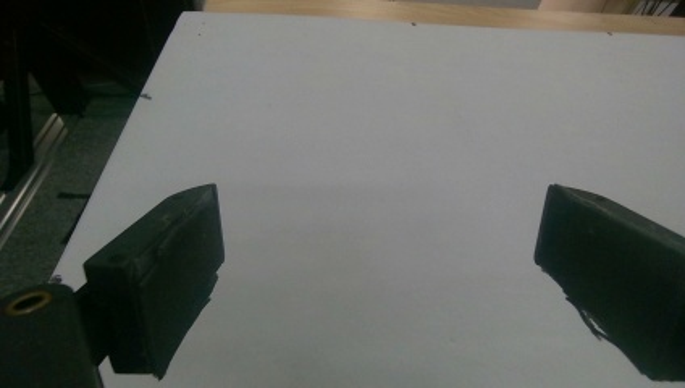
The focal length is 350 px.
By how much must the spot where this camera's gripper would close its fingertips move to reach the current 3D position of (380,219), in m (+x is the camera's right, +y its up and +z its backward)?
(0.009, -0.010, -0.064)

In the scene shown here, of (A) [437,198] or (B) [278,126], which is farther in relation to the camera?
(B) [278,126]

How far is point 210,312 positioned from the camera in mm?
138

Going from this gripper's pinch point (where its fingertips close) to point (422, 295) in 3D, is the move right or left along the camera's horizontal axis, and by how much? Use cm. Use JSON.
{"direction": "right", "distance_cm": 2.4}

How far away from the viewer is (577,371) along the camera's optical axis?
135 mm

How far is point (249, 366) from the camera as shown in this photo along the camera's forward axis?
0.126m

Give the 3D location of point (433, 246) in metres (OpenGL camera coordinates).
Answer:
(0.043, -0.025, -0.167)

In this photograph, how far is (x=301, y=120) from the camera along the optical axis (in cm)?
22.0

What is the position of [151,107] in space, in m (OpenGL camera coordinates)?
(-0.119, 0.054, -0.216)

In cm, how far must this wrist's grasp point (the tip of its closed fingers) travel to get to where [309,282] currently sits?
5.8

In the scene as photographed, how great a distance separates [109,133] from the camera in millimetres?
1177

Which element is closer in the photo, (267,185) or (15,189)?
(267,185)

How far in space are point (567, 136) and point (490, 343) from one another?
0.537ft

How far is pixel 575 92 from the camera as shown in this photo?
270 mm

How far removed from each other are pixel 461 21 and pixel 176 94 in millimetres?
310

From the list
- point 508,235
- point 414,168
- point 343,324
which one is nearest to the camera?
point 343,324

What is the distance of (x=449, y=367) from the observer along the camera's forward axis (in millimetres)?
132

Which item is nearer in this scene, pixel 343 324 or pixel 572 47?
pixel 343 324

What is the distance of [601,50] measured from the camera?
0.320 meters

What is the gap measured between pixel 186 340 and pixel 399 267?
0.091 m

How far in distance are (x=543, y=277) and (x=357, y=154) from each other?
0.371ft

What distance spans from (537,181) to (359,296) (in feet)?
0.424

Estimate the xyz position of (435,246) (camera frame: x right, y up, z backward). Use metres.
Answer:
(0.044, -0.025, -0.168)

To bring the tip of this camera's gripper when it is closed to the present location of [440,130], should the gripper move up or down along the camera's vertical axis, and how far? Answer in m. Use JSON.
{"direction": "up", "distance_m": 0.043}

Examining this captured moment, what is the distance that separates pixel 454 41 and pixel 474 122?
0.114 meters

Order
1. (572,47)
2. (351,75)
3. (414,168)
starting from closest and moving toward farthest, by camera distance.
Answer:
(414,168) < (351,75) < (572,47)

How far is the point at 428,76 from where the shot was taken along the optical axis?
0.870ft
